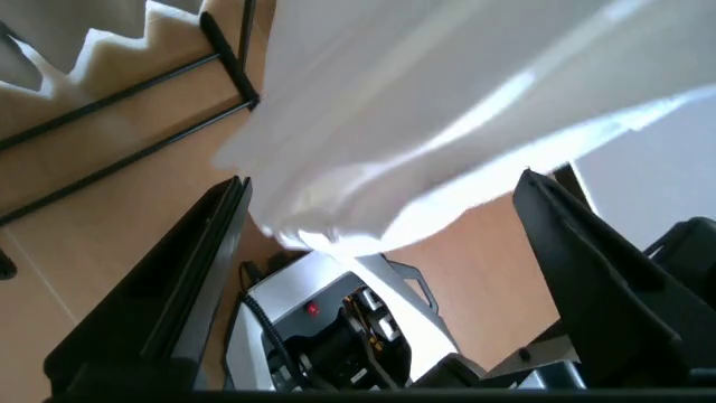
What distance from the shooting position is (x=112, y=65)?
1002mm

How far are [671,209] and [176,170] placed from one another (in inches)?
63.21

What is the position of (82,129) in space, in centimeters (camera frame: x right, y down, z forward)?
(-72.6, -18.9, 96.6)

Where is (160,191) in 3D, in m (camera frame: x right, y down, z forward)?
(-0.546, -0.024, 1.022)

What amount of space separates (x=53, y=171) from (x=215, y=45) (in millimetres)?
550

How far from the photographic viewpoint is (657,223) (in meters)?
1.303

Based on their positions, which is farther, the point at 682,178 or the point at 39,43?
the point at 682,178

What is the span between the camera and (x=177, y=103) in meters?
1.050

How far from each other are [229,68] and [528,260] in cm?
128.8

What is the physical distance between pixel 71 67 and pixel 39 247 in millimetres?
466

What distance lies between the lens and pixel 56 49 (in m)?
0.848

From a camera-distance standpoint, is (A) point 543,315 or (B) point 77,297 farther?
(A) point 543,315

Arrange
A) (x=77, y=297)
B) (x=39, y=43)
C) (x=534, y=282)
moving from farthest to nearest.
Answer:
(x=534, y=282) → (x=77, y=297) → (x=39, y=43)

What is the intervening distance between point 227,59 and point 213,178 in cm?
35.5

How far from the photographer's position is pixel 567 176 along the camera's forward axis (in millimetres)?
1504

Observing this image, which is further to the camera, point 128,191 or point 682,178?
point 682,178

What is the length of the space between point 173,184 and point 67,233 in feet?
0.926

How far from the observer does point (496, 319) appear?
1.386m

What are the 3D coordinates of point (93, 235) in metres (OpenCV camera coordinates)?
(-0.693, 0.093, 0.960)

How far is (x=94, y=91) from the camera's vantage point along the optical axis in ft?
3.225

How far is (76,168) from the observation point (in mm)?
956

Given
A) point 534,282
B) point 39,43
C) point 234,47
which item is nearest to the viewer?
point 39,43

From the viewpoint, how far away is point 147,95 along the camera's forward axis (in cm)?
102.5
